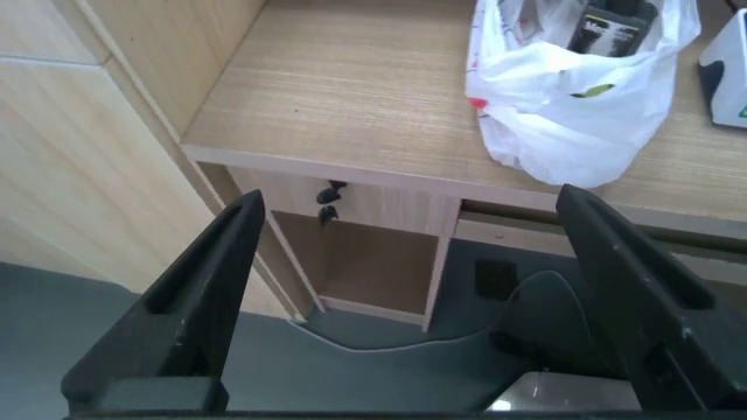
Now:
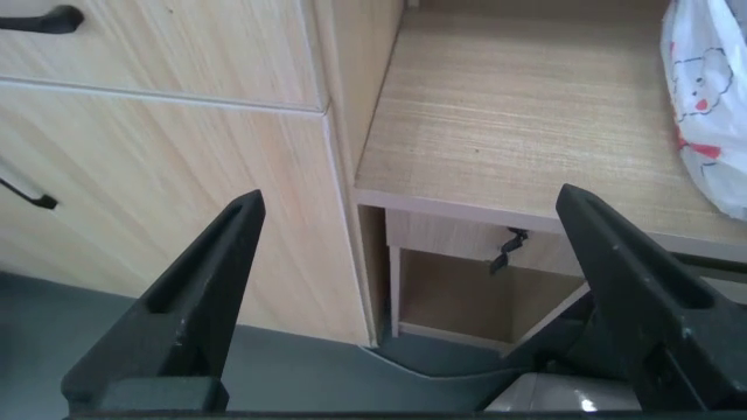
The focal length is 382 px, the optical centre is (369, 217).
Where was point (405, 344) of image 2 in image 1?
[334, 319]
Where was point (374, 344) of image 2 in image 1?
[299, 318]
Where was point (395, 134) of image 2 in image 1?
[228, 98]
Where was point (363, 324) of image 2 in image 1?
[271, 294]
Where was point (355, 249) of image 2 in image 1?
[214, 207]
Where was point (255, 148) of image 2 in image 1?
[69, 103]
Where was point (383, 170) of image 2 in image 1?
[208, 128]
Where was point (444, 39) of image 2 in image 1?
[299, 15]
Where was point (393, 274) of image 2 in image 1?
[281, 240]
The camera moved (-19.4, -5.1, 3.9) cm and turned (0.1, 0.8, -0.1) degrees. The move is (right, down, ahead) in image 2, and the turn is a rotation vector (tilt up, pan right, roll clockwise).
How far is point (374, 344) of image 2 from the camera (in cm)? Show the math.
In image 1: (299, 318)
Lens distortion: small
Without the rotation = (299, 318) rotated by (-0.1, -0.8, 0.1) degrees = (293, 319)
Disparity in x = 293 − 374 = -81 px
Pixels from centre = 293 − 369 = -76 px
Depth = (focal length × move right − pixels from centre × move ahead) / disparity = (382 × (-19.4) − (-76) × 3.9) / (-81) = (-7410.8 − (-296.4)) / (-81) = -7114.4 / (-81) = 87.8 cm
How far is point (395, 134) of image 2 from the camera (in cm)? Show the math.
In image 1: (228, 98)
Lens distortion: small
Without the rotation = (228, 98) rotated by (-0.1, -0.8, 0.1) degrees = (222, 98)
Disparity in x = 222 − 395 = -173 px
Pixels from centre = 222 − 369 = -147 px
Depth = (focal length × move right − pixels from centre × move ahead) / disparity = (382 × (-19.4) − (-147) × 3.9) / (-173) = (-7410.8 − (-573.3)) / (-173) = -6837.5 / (-173) = 39.5 cm
